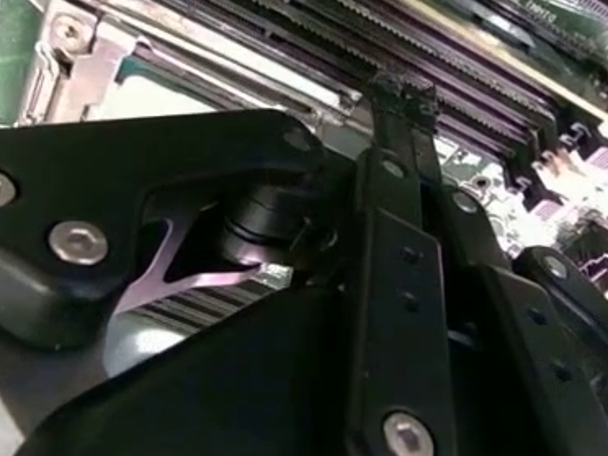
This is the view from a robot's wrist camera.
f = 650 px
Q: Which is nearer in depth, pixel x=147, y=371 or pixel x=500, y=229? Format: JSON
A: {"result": "pixel x=147, y=371"}
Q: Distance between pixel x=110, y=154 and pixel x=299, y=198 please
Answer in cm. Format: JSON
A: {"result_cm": 3.3}
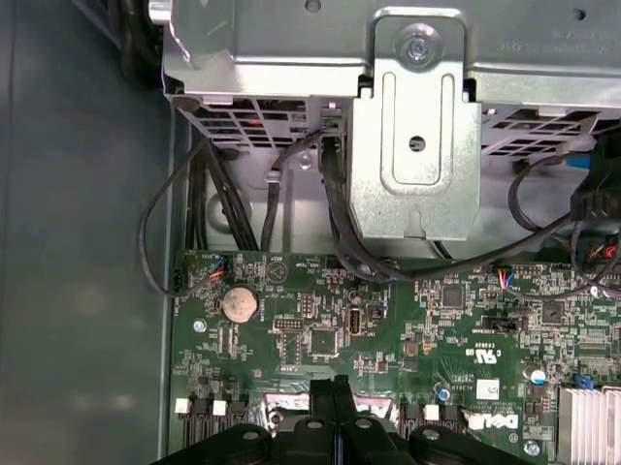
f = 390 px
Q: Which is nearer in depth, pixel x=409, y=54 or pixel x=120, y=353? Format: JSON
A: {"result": "pixel x=409, y=54"}
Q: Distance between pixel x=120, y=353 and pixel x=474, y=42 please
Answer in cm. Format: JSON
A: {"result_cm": 19.4}
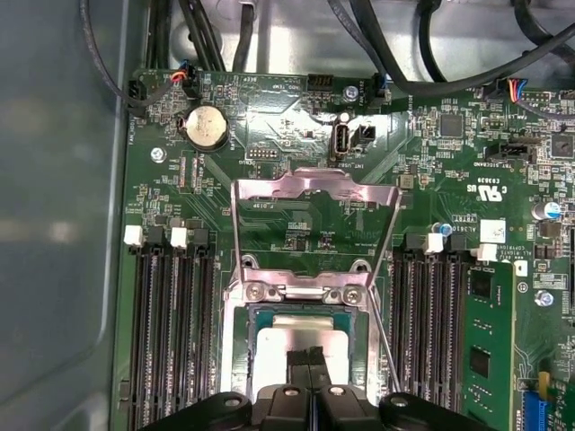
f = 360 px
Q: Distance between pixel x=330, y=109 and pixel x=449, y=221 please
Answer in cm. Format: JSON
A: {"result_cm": 8.2}
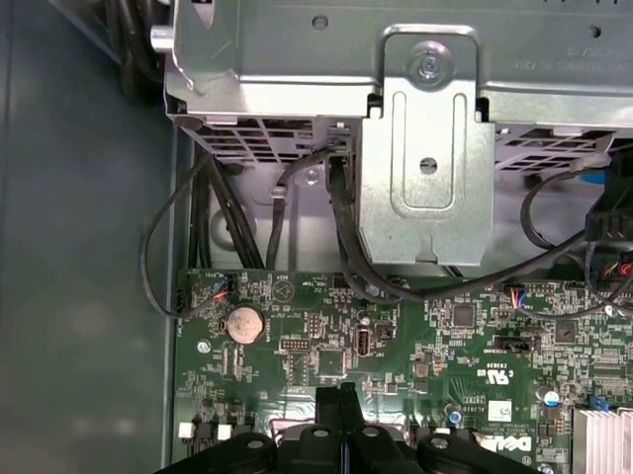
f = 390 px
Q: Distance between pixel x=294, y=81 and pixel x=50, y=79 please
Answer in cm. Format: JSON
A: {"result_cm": 7.8}
